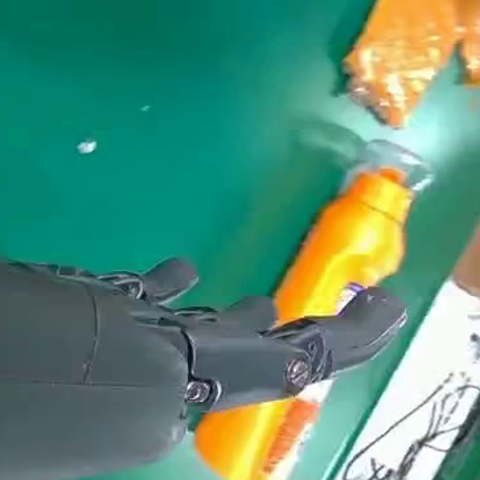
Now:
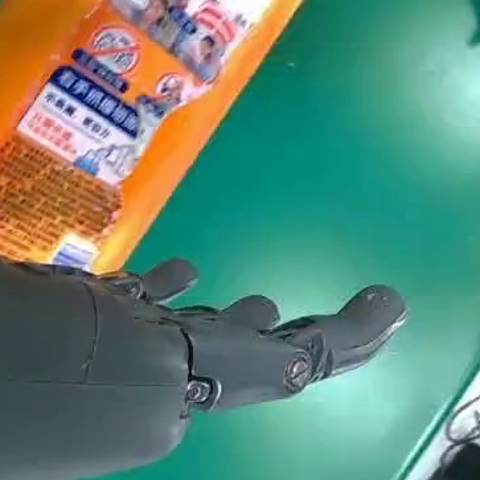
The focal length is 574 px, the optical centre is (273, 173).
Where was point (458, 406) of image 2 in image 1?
[352, 454]
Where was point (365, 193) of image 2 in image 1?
[235, 236]
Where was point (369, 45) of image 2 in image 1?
[227, 92]
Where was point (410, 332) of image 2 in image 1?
hidden
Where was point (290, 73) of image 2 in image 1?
[146, 116]
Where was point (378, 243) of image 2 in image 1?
[253, 287]
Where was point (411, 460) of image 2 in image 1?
out of view
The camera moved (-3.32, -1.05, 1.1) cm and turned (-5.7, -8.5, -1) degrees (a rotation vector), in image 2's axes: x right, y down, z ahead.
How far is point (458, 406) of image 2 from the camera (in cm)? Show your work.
In image 1: (352, 454)
Lens distortion: small
With the camera's turn undone = (352, 454) rotated by (5.7, 8.5, 1) degrees = (431, 396)
Parallax in x = 431 - 458 = -27 px
Pixels from centre = 431 - 273 = 158 px
Depth = (focal length * move right - pixels from centre * move ahead) / parallax = (574 * (-3.32) - 158 * 1.1) / (-27) = (-1905.68 - 173.8) / (-27) = -2079.48 / (-27) = 77.0 cm
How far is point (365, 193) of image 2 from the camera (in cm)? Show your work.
In image 1: (235, 236)
Lens distortion: small
With the camera's turn undone = (235, 236) rotated by (5.7, 8.5, 1) degrees = (320, 179)
Parallax in x = 320 - 365 = -45 px
Pixels from centre = 320 - 273 = 47 px
Depth = (focal length * move right - pixels from centre * move ahead) / parallax = (574 * (-3.32) - 47 * 1.1) / (-45) = (-1905.68 - 51.7) / (-45) = -1957.38 / (-45) = 43.5 cm
